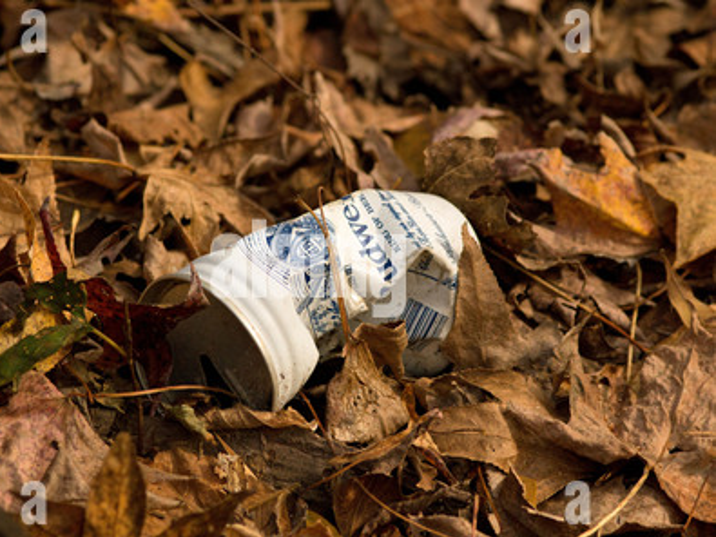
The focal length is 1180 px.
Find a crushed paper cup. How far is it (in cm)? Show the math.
Location: (305, 302)
Edges: (171, 345), (472, 233)
Size in pixels = sqrt((472 - 171)**2 + (345 - 233)**2) = 321 px
True size ~ 13.7 cm
Distance = focal length * true size / size in pixels = 1180 * 13.7 / 321 = 50.4 cm
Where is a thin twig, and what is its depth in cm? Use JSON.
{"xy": [42, 158], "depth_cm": 55.0}
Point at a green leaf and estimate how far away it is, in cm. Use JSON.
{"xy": [15, 363], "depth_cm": 45.7}
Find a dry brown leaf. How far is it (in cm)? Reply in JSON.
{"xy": [38, 445], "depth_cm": 45.2}
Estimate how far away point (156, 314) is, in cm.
48.1
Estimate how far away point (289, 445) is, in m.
0.48
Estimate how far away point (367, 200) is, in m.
0.52
